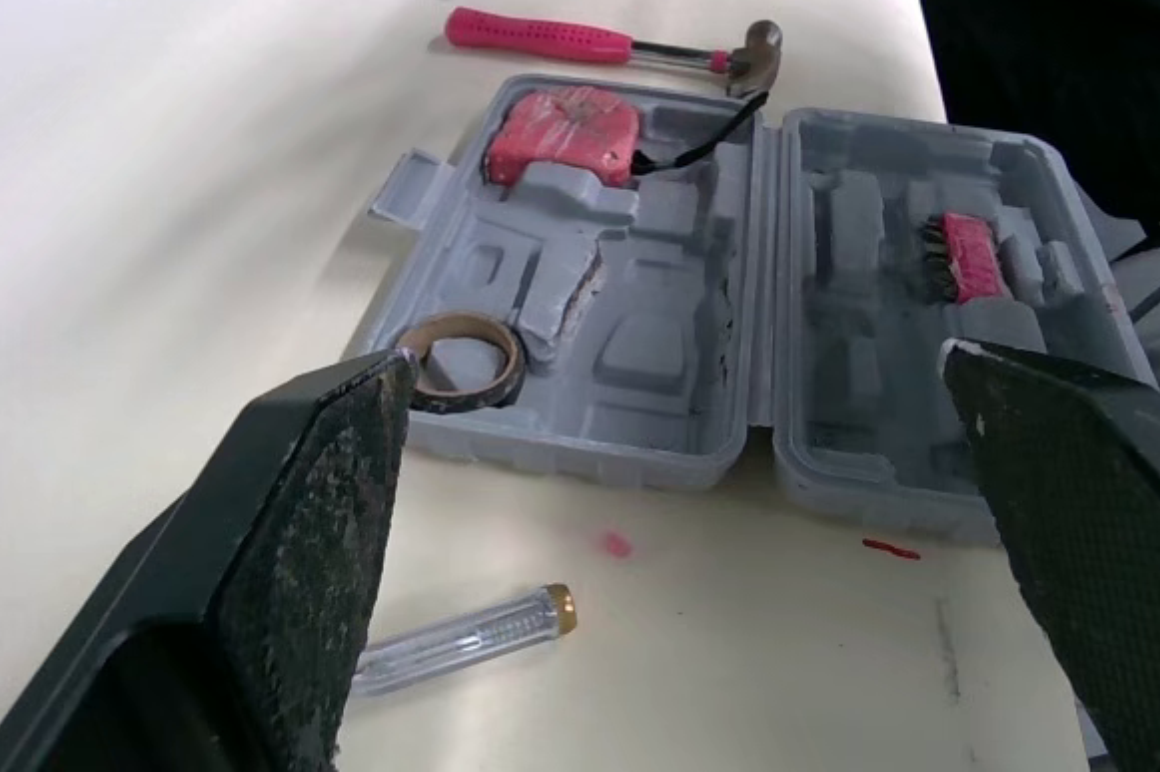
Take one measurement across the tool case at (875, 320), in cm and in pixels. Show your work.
Real size ≈ 24.8 cm
Opposite edges: (415, 249), (1147, 362)
Size in pixels = sqrt((1147 - 415)^2 + (362 - 249)^2) = 741 px
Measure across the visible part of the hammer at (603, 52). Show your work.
Real size ≈ 17.1 cm
Opposite edges: (459, 47), (780, 59)
Size in pixels = sqrt((780 - 459)^2 + (59 - 47)^2) = 321 px
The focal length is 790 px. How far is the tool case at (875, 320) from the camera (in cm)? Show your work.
Distance from the camera = focal length * real size / size in pixels = 790 * 24.8 / 741 = 26.4 cm
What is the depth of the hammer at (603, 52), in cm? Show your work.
Distance from the camera = focal length * real size / size in pixels = 790 * 17.1 / 321 = 42.1 cm
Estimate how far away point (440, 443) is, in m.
0.237
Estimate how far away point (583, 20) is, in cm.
45.3
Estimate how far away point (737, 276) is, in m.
0.282
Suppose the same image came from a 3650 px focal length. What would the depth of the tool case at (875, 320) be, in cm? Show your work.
Distance from the camera = focal length * real size / size in pixels = 3650 * 24.8 / 741 = 122.2 cm
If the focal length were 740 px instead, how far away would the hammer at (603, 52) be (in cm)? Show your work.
Distance from the camera = focal length * real size / size in pixels = 740 * 17.1 / 321 = 39.4 cm
